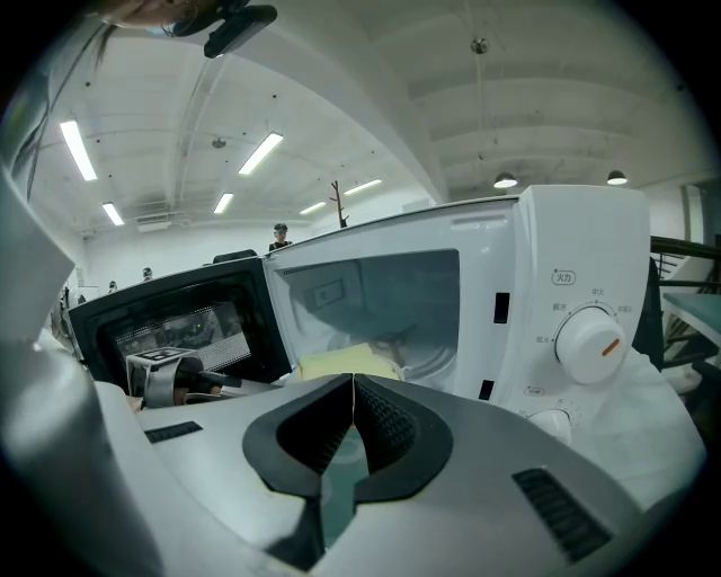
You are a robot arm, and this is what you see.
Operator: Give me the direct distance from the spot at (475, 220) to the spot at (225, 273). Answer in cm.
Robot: Approximately 32.1 cm
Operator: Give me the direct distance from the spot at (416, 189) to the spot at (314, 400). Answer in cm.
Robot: Approximately 532.6 cm
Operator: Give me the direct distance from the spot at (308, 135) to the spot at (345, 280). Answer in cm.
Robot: Approximately 351.2 cm
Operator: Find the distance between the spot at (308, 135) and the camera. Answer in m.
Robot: Approximately 2.422 m
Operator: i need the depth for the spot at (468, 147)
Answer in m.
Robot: Approximately 2.571 m
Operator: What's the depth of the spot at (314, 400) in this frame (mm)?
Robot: Approximately 71 mm
